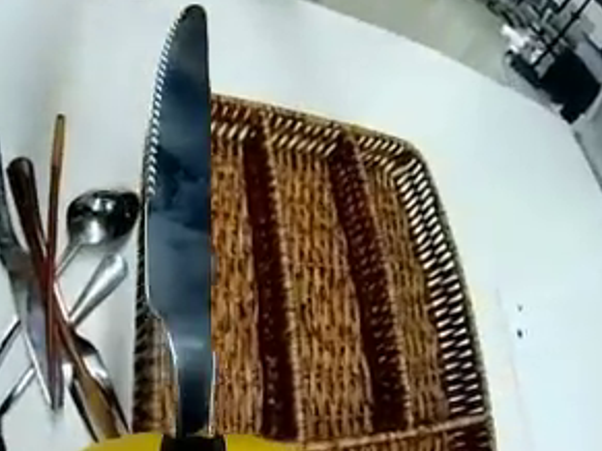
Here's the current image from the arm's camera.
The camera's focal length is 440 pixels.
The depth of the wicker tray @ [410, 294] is 14.9 inches.
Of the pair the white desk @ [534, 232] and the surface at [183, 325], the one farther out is the white desk @ [534, 232].
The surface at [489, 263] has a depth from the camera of 18.7 inches.
